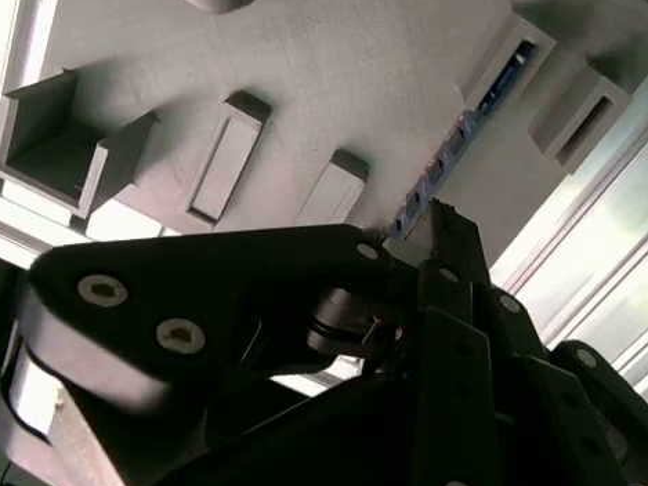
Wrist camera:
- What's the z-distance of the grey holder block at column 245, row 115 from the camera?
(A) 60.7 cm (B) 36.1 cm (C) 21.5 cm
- (C) 21.5 cm
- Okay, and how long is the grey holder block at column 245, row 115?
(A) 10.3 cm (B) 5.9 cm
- (B) 5.9 cm
